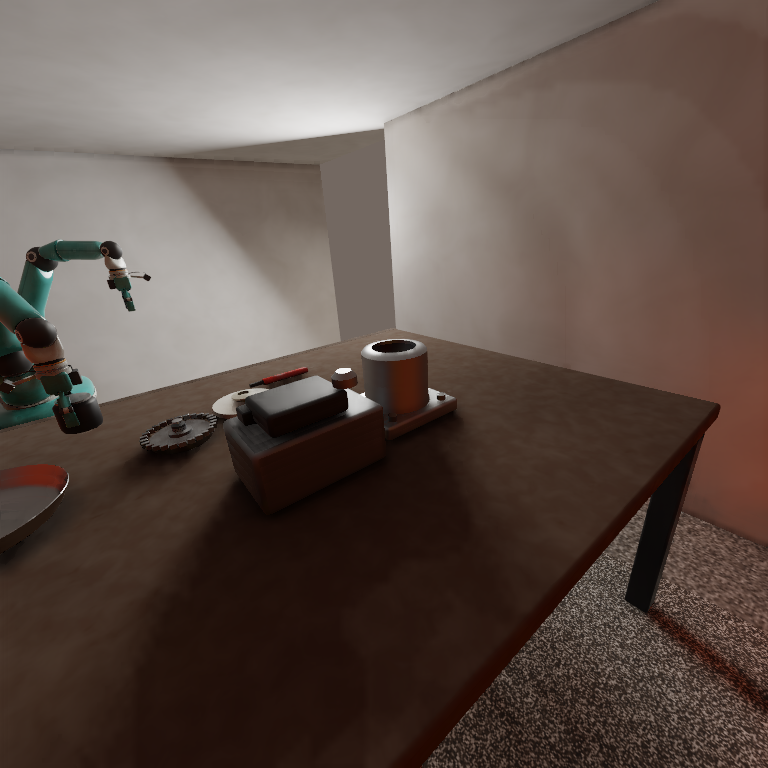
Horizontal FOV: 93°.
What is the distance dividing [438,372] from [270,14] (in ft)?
4.257

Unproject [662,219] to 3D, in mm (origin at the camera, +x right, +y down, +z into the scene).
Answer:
(1090, -644, 1426)

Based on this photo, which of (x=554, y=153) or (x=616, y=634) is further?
(x=554, y=153)

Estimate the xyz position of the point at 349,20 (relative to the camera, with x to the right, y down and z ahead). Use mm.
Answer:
(-118, -1241, 1244)

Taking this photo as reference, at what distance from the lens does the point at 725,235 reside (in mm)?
1300

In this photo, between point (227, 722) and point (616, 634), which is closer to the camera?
point (227, 722)

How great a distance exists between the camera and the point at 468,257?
2198 mm

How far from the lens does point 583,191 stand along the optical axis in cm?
161.4

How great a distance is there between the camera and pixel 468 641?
467mm

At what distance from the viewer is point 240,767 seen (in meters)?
0.370

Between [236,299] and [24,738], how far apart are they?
11.297ft

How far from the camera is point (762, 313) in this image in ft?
4.209

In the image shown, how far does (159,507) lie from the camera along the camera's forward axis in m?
0.754

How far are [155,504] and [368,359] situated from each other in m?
0.574

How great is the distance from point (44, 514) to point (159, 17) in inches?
58.27

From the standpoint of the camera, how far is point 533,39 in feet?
4.819

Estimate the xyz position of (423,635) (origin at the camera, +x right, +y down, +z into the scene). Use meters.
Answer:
(0.052, 0.329, 0.477)

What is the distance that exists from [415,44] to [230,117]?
1.219 metres

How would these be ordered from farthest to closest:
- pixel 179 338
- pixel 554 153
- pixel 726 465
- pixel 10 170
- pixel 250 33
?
pixel 179 338 > pixel 10 170 > pixel 554 153 > pixel 726 465 > pixel 250 33

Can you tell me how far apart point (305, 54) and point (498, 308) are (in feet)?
4.853

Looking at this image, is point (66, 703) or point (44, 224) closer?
point (66, 703)

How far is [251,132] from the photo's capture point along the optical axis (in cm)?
240.8

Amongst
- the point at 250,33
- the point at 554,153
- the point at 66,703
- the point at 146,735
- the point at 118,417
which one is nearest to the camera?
the point at 146,735
